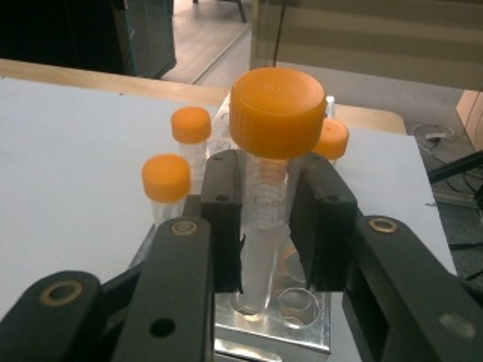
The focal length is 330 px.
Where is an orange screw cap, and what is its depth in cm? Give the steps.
Position in the image: (190, 116)
Edges: (172, 125), (210, 125)
Size in the image = 210 − 172 = 38 px
Real size ≈ 2.0 cm
Distance = focal length × real size / size in the image = 330 × 2.0 / 38 = 17.4 cm
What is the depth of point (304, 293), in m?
0.158
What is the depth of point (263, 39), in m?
1.474
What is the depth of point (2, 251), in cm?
25.9
